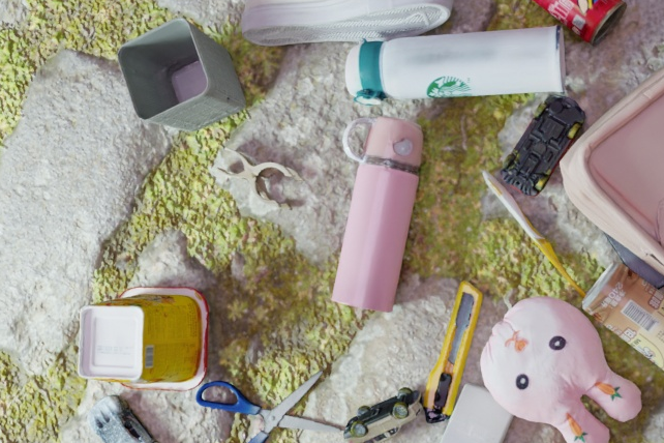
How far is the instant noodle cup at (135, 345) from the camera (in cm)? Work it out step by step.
Edges: (79, 338), (207, 338)
Actual span across the view ≈ 13.8 cm
Span in pixels = 207 − 79 = 128 px
Focal length ≈ 950 px
Distance from the camera = focal length × actual span / span in pixels = 950 × 13.8 / 128 = 102.4 cm
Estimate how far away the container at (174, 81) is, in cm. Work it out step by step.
Edges: (158, 26), (203, 127)
Actual span across the view ≈ 12.1 cm
Span in pixels = √((203 − 158)² + (127 − 26)²) = 111 px
Distance from the camera = focal length × actual span / span in pixels = 950 × 12.1 / 111 = 103.6 cm
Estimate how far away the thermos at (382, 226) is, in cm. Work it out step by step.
Edges: (384, 116), (371, 309)
Actual span across the view ≈ 20.1 cm
Span in pixels = √((384 − 371)² + (309 − 116)²) = 193 px
Distance from the camera = focal length × actual span / span in pixels = 950 × 20.1 / 193 = 98.9 cm
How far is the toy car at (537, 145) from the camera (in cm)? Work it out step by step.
Edges: (574, 99), (516, 189)
Actual span across the view ≈ 10.8 cm
Span in pixels = √((574 − 516)² + (189 − 99)²) = 107 px
Distance from the camera = focal length × actual span / span in pixels = 950 × 10.8 / 107 = 95.9 cm
